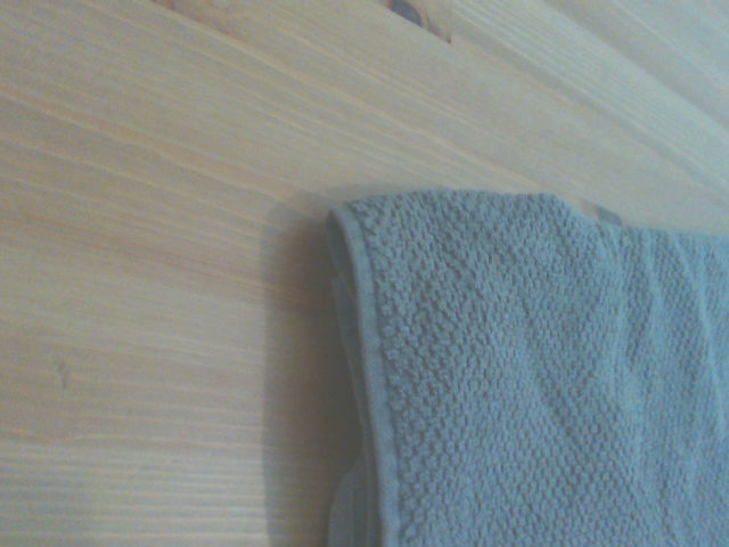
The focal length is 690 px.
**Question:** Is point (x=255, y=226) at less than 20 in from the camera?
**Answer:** Yes

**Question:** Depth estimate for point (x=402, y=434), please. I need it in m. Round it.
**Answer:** 0.21 m

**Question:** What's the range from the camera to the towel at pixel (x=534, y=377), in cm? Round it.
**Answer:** 27 cm

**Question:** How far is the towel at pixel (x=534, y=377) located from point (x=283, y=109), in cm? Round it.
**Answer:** 14 cm

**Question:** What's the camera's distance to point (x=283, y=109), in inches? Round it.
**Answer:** 10 in

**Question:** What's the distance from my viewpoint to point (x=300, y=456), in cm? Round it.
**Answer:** 22 cm

